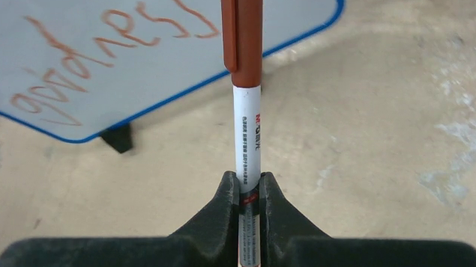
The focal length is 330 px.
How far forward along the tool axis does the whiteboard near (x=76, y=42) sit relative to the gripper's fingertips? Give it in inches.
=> Something like 5.0 inches.
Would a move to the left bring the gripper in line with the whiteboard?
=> Yes.
